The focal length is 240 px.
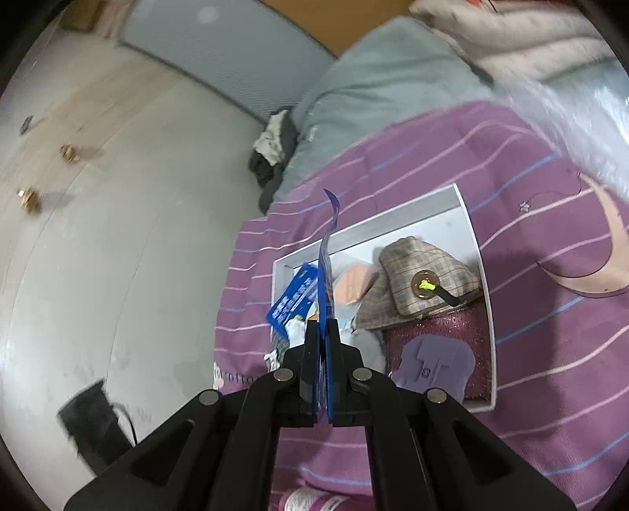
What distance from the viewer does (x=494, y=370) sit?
0.412 ft

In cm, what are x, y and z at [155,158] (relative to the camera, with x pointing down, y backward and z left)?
(-31.1, -53.5, 48.3)

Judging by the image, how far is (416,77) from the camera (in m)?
0.38

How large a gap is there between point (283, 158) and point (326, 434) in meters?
0.72

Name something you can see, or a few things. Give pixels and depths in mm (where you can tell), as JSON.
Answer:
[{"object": "plaid cap", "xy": [424, 275], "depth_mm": 184}, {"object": "white label", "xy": [307, 499]}, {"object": "white box", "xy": [481, 283], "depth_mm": 156}]

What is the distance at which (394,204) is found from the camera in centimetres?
26.8

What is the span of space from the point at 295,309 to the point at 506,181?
0.909ft

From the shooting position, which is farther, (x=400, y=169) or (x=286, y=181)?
(x=286, y=181)

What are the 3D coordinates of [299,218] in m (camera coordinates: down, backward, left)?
(-0.073, -0.381, 0.033)

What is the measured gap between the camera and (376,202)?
288 millimetres

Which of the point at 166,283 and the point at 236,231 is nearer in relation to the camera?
the point at 166,283

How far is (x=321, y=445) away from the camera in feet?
0.70

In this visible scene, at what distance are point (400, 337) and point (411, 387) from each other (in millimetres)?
56

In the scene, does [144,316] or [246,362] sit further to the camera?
[144,316]

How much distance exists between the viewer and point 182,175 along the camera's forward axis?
0.60 metres

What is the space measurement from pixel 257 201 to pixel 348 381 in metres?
0.79

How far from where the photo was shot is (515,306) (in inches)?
5.72

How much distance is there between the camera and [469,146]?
20.7 cm
